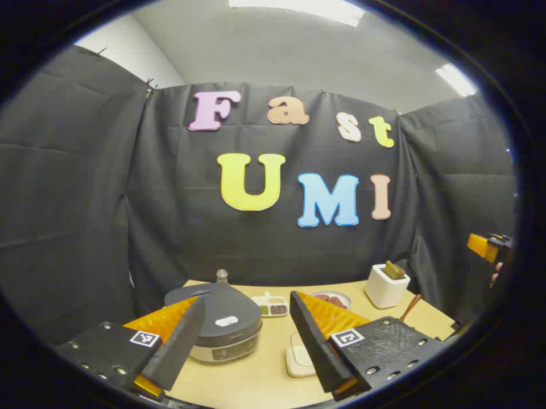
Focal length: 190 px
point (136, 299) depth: 28 in
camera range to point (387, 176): 41 in
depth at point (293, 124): 38 in
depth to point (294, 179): 37 in
